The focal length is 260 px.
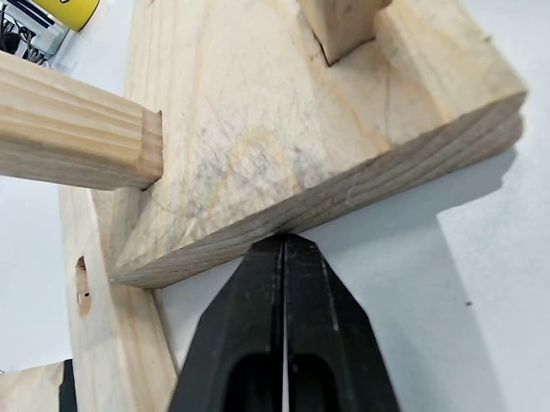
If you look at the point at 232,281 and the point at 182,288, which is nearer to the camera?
the point at 232,281

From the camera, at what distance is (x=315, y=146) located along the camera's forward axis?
0.070 metres

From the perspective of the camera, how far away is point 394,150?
6.2 cm

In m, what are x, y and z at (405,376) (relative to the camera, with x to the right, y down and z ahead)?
(0.035, 0.042, 0.073)

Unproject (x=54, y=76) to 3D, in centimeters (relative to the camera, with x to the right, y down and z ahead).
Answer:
(-8.1, -5.3, 9.3)

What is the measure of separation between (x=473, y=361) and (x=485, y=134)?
5.7cm

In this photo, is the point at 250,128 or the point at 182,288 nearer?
the point at 250,128

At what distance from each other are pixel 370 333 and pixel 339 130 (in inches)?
1.94

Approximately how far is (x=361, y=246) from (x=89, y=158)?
0.324 feet

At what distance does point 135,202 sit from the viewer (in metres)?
0.112

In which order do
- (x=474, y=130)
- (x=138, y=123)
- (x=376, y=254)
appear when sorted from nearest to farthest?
(x=474, y=130)
(x=376, y=254)
(x=138, y=123)

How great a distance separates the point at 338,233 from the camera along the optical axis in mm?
91

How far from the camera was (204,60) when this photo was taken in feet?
0.358

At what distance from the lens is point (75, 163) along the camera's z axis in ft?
0.302

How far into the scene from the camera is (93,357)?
117 mm

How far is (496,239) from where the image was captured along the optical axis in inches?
2.71

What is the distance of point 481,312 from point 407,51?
6.8 cm

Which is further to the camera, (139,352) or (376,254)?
(139,352)

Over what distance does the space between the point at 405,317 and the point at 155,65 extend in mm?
158

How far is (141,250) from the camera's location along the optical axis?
0.333 ft

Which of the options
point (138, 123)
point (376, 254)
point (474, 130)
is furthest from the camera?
point (138, 123)

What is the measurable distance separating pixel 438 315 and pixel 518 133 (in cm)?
5.1

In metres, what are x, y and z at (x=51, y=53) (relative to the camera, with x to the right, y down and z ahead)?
(-0.401, -0.299, 0.448)
